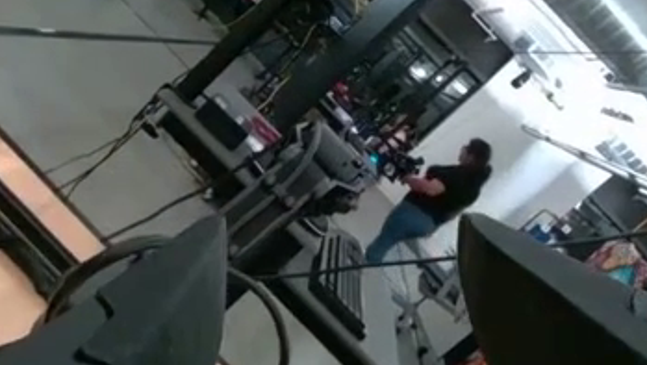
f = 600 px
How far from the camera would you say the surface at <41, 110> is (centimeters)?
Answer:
292.1 centimeters
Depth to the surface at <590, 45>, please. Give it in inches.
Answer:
184.0 inches
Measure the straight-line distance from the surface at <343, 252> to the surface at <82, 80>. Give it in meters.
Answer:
2.661 meters
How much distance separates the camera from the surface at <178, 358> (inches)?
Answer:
3.0 inches
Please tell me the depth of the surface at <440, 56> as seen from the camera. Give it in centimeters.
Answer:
490.3 centimeters
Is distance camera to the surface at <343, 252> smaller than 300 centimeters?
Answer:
yes
